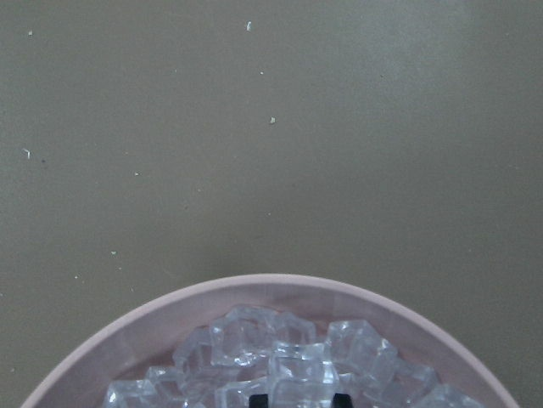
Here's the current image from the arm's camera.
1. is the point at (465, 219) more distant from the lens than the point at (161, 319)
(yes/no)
yes
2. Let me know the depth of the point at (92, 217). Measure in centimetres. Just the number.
24.0
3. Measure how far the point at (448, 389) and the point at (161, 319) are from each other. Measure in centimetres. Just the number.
12.7
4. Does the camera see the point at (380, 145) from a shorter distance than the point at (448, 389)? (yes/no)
no
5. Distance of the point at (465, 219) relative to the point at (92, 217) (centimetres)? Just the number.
23.1
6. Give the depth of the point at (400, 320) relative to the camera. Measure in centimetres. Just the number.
20.3
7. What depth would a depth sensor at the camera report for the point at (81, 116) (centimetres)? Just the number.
25.4
